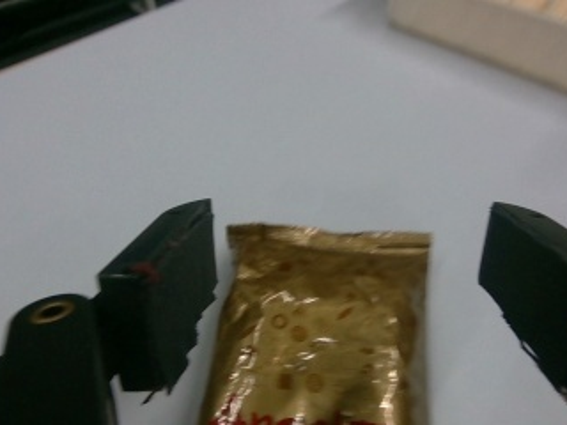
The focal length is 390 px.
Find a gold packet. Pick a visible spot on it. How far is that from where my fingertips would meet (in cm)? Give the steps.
Where the fingertips would meet: at (346, 238), depth ≈ 11.4 cm
Gold packet: at (323, 337), depth ≈ 14.2 cm
Forward = object depth − fingertip depth = 14.2 − 11.4 = 2.8 cm
Right of the fingertips ≈ -0.6 cm
Down from the fingertips ≈ 3.9 cm
Straight-line distance = √(forward² + right² + down²) = √(2.8² + (-0.6)² + 3.9²) = 4.8 cm
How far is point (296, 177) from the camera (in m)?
0.231
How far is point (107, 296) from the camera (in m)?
0.066
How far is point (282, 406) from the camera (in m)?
0.127
